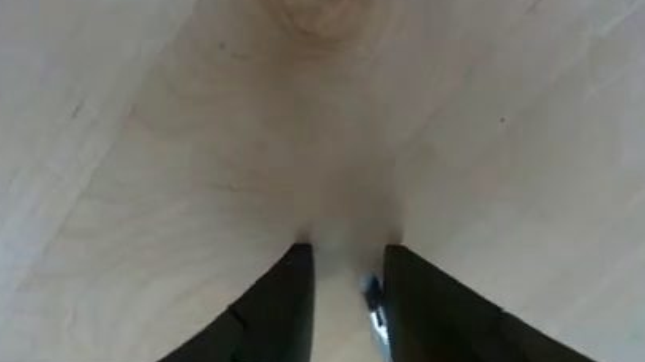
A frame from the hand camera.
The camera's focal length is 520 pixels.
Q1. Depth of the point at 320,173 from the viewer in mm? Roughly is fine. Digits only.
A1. 88

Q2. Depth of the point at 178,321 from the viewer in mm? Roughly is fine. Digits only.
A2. 103

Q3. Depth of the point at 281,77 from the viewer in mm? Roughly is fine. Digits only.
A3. 80

